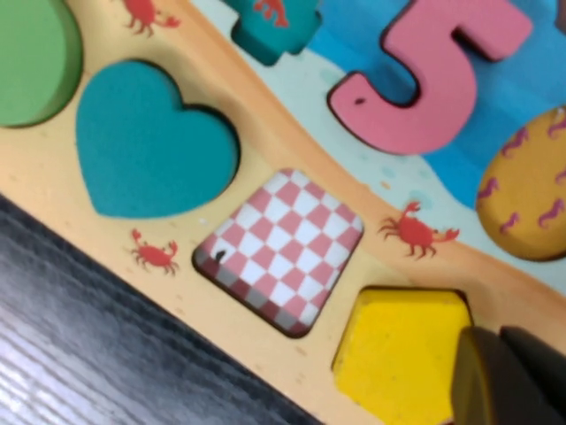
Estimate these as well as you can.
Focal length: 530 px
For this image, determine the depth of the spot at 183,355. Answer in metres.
0.136
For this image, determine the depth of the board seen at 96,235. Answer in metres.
0.126
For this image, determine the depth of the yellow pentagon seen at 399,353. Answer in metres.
0.122
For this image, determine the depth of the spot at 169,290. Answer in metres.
0.128
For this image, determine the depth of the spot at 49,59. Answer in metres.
0.112
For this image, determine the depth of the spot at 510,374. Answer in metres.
0.090
